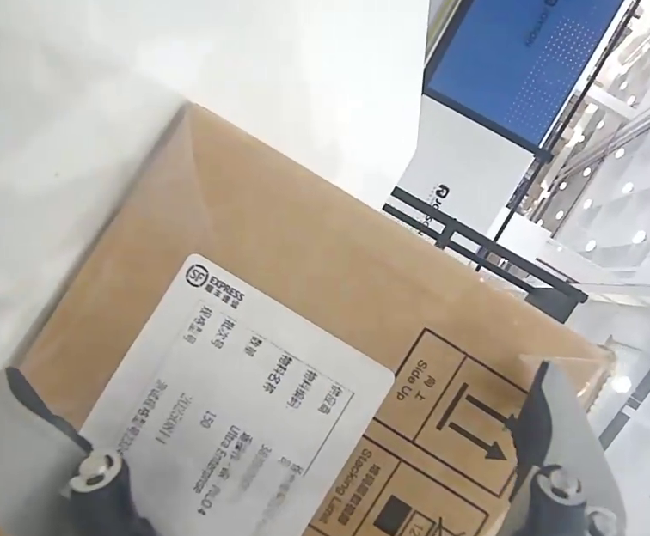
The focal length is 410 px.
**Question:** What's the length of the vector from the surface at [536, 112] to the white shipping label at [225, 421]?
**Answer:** About 341.0 centimeters apart.

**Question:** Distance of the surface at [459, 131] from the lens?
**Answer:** Roughly 305.6 centimeters.

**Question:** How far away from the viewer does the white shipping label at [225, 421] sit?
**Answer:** I'd say 12.0 centimeters.

